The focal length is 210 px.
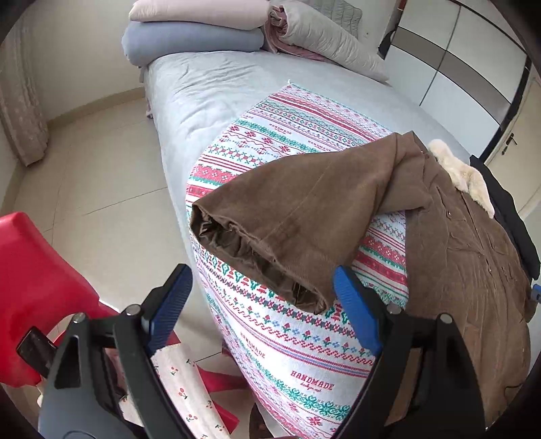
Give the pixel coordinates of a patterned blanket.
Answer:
(304, 338)

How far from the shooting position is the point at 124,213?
1.947 feet

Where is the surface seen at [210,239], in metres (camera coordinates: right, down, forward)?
(-0.046, 0.021, 0.174)

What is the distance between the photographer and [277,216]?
0.169 metres

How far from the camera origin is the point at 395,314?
66mm

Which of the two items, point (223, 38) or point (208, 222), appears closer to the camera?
point (208, 222)

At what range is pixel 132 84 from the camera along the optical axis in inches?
38.22

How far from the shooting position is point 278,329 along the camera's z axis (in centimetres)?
15.3

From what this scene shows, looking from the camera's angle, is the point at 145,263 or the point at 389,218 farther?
the point at 145,263

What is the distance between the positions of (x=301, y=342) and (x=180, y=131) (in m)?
0.329

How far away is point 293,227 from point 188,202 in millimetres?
136

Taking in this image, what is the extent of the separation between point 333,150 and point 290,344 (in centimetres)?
28.0

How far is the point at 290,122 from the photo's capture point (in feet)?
1.107

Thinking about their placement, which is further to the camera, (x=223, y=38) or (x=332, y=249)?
(x=223, y=38)

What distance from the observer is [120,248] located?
1.716 ft

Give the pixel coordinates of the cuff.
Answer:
(271, 266)

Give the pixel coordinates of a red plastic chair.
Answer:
[34, 269]

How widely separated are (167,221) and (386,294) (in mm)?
625

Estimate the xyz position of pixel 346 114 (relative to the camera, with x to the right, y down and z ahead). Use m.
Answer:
(0.204, -0.246, 0.438)

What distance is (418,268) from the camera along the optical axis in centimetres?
18.1
